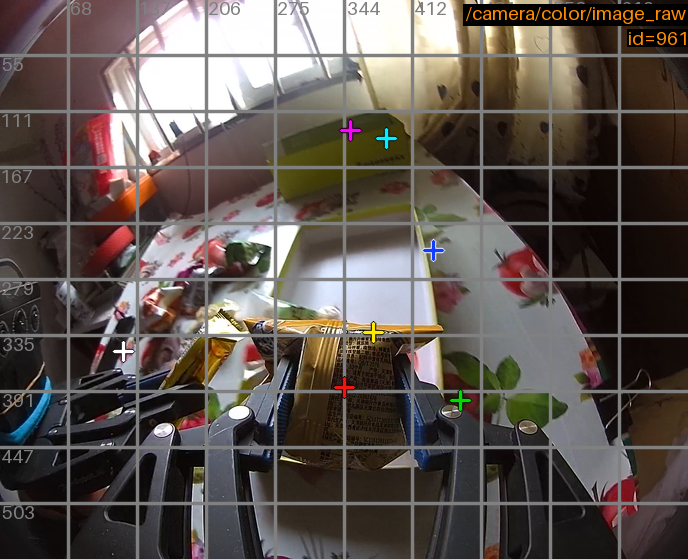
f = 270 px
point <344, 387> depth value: 0.097 m
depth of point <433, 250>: 0.287 m
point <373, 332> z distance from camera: 0.108 m
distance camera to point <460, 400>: 0.170 m
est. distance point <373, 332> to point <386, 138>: 0.444 m
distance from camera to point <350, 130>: 0.416 m
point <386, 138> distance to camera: 0.427 m
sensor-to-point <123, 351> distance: 0.344 m
